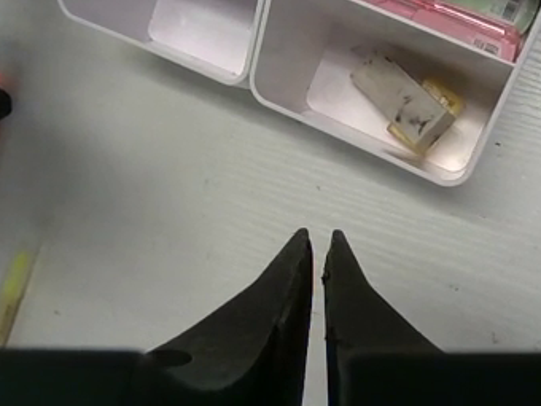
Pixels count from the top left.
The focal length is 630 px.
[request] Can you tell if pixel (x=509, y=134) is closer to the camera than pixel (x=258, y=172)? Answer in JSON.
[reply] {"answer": true}
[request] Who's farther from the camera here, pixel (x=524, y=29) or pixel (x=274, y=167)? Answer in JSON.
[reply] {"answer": "pixel (x=274, y=167)"}
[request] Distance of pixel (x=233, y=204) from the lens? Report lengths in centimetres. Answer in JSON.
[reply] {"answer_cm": 33.5}
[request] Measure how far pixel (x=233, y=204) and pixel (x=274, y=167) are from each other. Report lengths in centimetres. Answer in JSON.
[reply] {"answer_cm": 3.0}
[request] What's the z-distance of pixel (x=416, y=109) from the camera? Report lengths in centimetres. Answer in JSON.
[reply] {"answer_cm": 26.7}
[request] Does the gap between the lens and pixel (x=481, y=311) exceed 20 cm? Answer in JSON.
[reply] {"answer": true}
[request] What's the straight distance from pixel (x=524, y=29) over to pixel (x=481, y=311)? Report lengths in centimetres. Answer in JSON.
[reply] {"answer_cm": 13.5}
